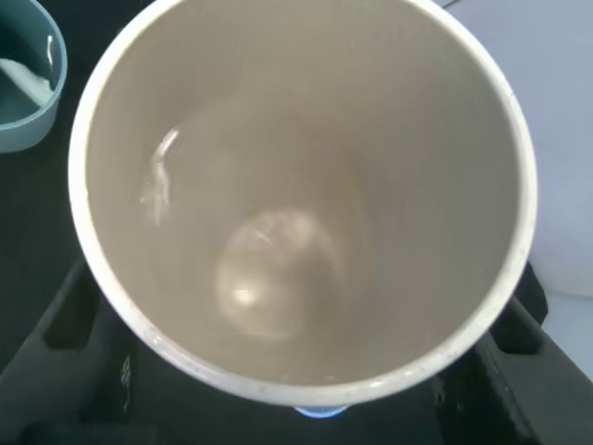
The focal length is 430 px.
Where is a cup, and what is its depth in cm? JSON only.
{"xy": [301, 152], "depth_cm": 12.9}
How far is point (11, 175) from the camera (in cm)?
29.2
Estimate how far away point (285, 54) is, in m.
0.10
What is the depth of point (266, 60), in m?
0.11
